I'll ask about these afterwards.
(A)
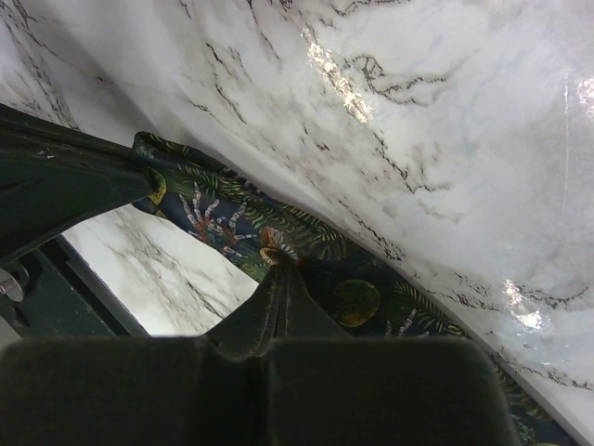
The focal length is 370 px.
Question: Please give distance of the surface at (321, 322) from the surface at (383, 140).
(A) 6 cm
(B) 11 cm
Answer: (A)

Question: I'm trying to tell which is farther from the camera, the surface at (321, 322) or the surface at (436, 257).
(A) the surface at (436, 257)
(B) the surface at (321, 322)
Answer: (A)

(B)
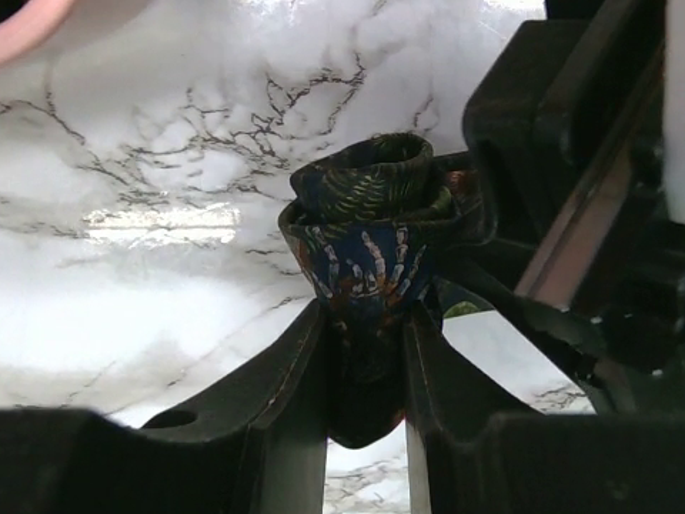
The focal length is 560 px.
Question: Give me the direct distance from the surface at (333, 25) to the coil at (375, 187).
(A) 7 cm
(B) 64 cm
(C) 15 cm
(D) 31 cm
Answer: (A)

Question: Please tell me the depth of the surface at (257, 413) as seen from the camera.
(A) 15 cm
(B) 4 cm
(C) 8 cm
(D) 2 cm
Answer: (C)

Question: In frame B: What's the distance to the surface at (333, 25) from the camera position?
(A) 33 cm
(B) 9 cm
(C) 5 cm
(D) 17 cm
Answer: (D)

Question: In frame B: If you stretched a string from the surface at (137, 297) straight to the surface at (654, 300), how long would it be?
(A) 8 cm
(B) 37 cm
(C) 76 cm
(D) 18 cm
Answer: (D)

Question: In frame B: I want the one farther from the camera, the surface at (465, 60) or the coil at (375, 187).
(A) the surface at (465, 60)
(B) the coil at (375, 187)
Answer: (A)

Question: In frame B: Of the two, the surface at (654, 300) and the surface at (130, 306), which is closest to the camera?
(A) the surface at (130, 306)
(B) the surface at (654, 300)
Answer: (B)

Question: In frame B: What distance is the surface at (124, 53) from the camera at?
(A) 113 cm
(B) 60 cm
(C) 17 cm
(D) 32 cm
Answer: (C)

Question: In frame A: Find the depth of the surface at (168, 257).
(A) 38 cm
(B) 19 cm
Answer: (B)

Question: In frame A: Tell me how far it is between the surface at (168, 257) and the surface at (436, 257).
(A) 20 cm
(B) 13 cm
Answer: (B)

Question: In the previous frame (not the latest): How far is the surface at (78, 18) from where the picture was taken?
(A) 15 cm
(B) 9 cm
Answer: (A)

